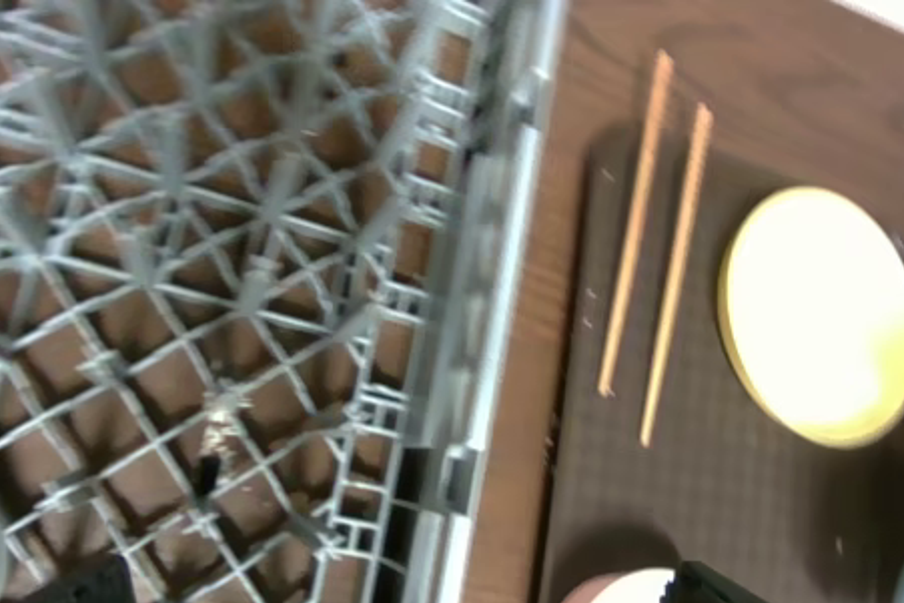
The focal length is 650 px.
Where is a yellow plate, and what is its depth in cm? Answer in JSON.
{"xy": [818, 303], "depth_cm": 48.4}
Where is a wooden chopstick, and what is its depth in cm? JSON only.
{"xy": [702, 131], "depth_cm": 47.9}
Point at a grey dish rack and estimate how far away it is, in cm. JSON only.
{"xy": [141, 217], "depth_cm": 33.8}
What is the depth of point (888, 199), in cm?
53.3
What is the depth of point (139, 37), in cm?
34.5
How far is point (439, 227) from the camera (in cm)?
38.4
